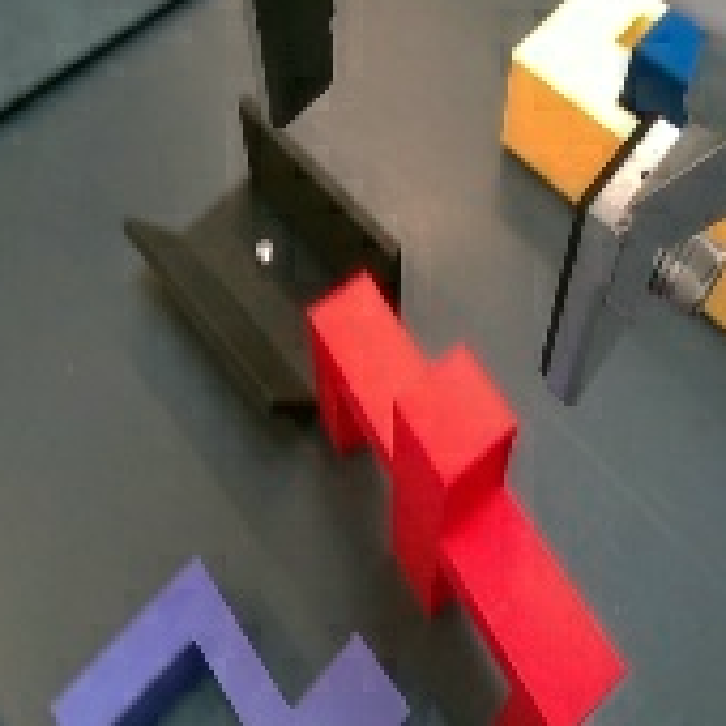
closer to viewer the spot at pixel <232, 2> vs the spot at pixel <595, 634> - The spot at pixel <595, 634>.
dist the spot at pixel <185, 471> to the spot at pixel <595, 634> - 7.8in.
the spot at pixel <595, 53> depth from viewpoint - 14.7in.
the spot at pixel <219, 275>/the spot at pixel <544, 711> closer to camera - The spot at pixel <544, 711>.
distance from camera to the spot at pixel <433, 19> - 18.7in.
depth reading for the spot at pixel <185, 471> - 12.9in.
